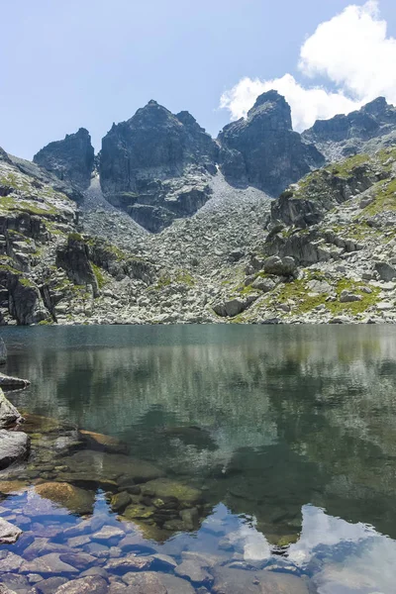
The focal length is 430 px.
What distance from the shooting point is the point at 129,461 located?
2336cm

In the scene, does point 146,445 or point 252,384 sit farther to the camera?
point 252,384

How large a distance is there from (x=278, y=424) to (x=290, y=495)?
479 inches

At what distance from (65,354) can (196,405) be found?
46812mm

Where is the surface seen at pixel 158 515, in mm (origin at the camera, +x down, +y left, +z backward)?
(8574, 1536, -16797)

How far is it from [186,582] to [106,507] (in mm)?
6175

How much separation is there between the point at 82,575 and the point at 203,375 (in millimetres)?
39328

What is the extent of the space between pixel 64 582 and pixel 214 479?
9.51m

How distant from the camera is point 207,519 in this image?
1662cm

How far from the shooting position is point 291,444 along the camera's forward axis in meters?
26.4

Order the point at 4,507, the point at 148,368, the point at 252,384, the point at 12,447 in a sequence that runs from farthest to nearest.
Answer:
1. the point at 148,368
2. the point at 252,384
3. the point at 12,447
4. the point at 4,507

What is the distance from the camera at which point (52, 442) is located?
27.6 meters

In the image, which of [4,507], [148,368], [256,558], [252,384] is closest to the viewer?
[256,558]

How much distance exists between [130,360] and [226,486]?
4893 cm

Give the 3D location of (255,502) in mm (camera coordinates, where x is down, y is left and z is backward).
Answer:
(8677, -2446, -18062)

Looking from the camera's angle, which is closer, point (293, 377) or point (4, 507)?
point (4, 507)

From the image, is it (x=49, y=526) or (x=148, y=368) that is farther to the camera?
(x=148, y=368)

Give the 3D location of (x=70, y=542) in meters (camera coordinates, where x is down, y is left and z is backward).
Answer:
(8.51, 4.42, -14.86)

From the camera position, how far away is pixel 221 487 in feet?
64.9

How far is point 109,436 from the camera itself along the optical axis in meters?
28.8

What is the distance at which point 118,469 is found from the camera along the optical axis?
22.0 meters

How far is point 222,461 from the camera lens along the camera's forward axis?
23391mm

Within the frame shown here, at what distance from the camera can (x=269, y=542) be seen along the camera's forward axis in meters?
14.9
